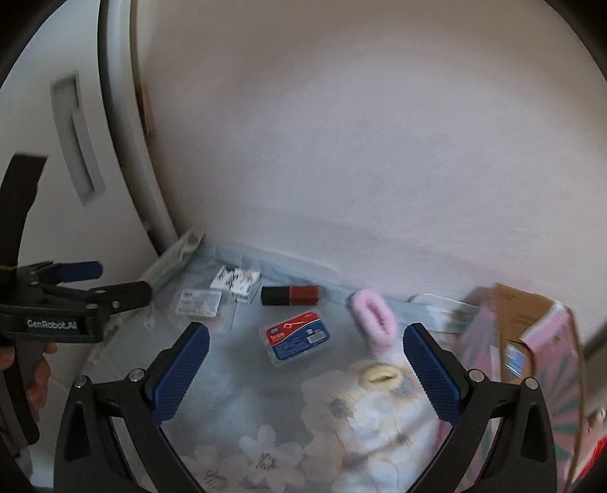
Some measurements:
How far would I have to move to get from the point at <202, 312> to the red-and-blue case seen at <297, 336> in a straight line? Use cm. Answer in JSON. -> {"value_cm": 13.4}
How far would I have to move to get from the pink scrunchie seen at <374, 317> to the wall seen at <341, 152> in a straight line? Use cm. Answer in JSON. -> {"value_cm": 17.7}
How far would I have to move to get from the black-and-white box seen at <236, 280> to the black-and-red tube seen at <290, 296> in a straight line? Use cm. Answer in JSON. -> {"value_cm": 8.5}
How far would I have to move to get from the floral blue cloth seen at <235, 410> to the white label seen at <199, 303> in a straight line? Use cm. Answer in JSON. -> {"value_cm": 15.5}
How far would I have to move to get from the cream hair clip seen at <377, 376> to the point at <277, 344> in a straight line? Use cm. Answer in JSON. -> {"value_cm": 12.1}
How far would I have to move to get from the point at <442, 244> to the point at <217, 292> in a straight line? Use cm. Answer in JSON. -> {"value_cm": 29.3}
